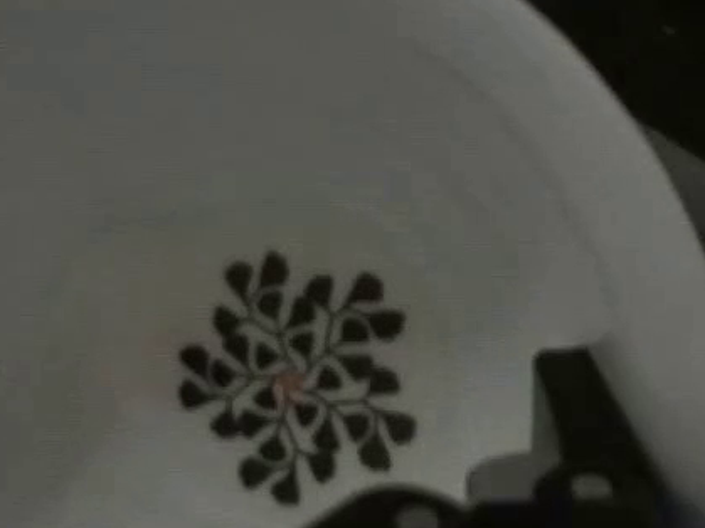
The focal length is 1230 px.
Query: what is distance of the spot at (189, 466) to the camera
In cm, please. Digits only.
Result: 20.3
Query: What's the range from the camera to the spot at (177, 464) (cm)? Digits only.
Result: 20.4
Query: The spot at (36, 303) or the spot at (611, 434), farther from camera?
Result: spot at (36, 303)
